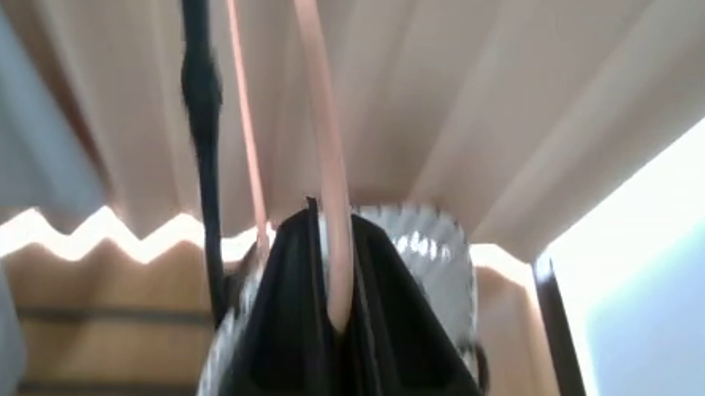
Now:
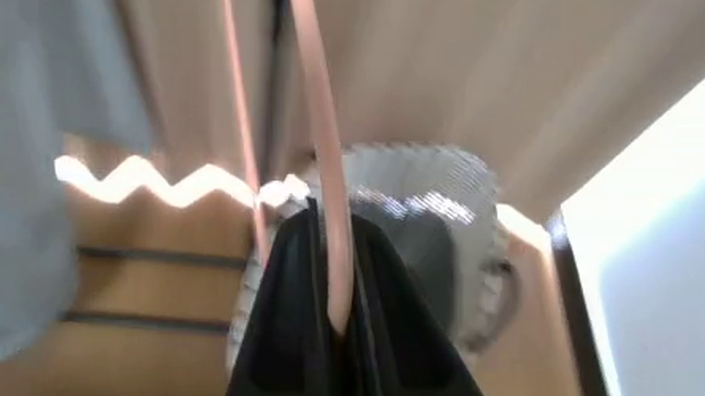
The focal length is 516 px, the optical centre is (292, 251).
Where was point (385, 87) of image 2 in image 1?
[356, 142]
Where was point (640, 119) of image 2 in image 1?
[625, 167]
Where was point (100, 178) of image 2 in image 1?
[62, 231]
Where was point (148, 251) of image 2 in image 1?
[113, 308]
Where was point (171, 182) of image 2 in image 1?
[138, 233]
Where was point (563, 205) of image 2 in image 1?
[548, 245]
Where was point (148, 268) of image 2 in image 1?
[113, 327]
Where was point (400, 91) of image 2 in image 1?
[371, 145]
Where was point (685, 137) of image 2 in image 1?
[671, 188]
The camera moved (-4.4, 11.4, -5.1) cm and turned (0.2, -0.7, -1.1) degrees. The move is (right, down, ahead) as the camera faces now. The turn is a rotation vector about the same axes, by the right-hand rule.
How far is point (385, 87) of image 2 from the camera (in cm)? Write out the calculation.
Same point in image 1: (356, 142)
Lens distortion: small
With the camera's turn undone = (356, 142) rotated by (-0.2, 0.7, 1.1) degrees = (364, 145)
Shift in y = 145 - 87 = 58 px
Pixels from centre = 145 - 251 = -106 px
Depth = (focal length × move down - pixels from centre × move ahead) / shift = (516 × 11.4 - (-106) × (-5.1)) / 58 = (5882.4 - 540.6) / 58 = 5341.8 / 58 = 92.1 cm
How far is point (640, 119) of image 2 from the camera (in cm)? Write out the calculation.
Same point in image 1: (625, 167)
Lens distortion: small
With the camera's turn undone = (625, 167) rotated by (-0.2, 0.7, 1.1) degrees = (635, 175)
Shift in y = 175 - 119 = 56 px
Pixels from centre = 175 - 251 = -76 px
Depth = (focal length × move down - pixels from centre × move ahead) / shift = (516 × 11.4 - (-76) × (-5.1)) / 56 = (5882.4 - 387.6) / 56 = 5494.8 / 56 = 98.1 cm
